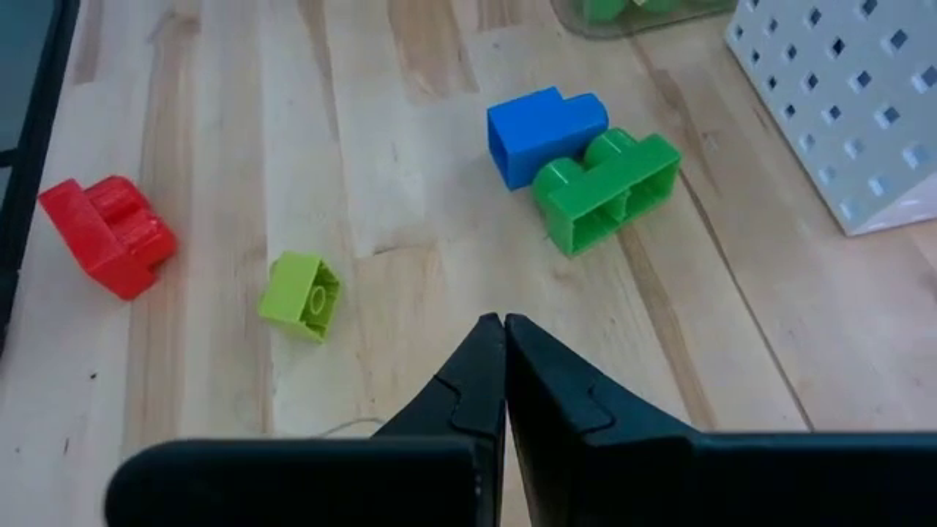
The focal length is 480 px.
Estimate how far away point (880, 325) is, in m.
0.208
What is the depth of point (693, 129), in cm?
26.1
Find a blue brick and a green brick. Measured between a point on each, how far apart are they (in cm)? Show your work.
Blue brick: at (545, 125), depth ≈ 23.4 cm
Green brick: at (303, 287), depth ≈ 20.8 cm
Gap across the image ≈ 13.5 cm
Depth gap = 23.4 - 20.8 = 2.6 cm
Total distance = sqrt(gap across the image^2 + depth gap^2) = sqrt(13.5^2 + 2.6^2) = 13.7 cm
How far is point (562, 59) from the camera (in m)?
0.293
